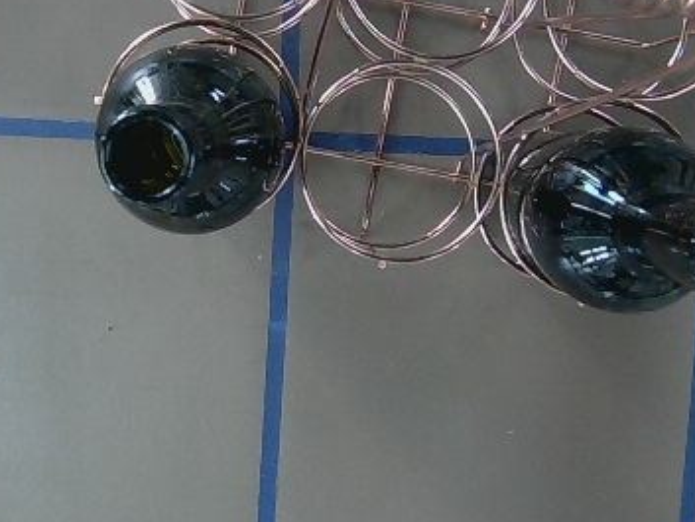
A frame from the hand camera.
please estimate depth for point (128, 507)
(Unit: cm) Roughly 51.4 cm from the viewpoint.
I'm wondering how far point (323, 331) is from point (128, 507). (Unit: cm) approx 14.8 cm
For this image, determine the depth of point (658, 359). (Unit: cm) Looks like 51.9 cm.
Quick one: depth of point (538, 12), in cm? Maybe 49.2 cm.
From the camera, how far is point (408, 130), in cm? Somewhere near 49.6 cm.
